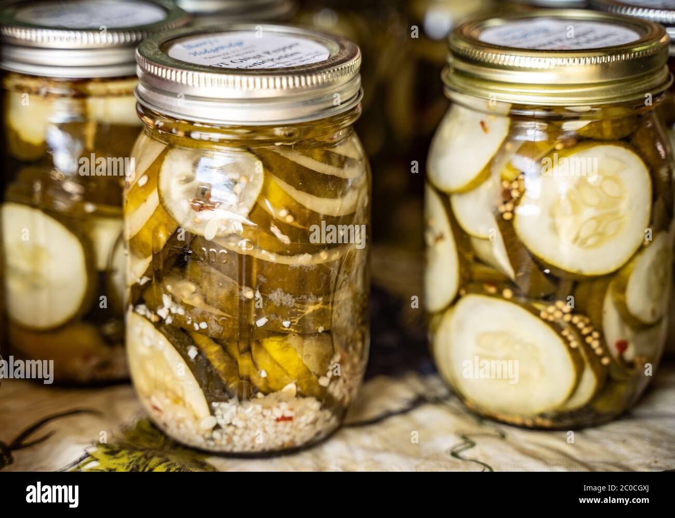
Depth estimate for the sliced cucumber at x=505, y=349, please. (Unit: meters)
0.44 m
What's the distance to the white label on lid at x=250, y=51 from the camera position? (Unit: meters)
0.43 m
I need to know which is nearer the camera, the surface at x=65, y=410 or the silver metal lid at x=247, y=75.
the silver metal lid at x=247, y=75
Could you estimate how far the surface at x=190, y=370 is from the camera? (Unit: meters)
0.42 m
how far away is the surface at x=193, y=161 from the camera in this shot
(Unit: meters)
0.40 m
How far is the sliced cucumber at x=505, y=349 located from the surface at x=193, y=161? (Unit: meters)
0.12 m
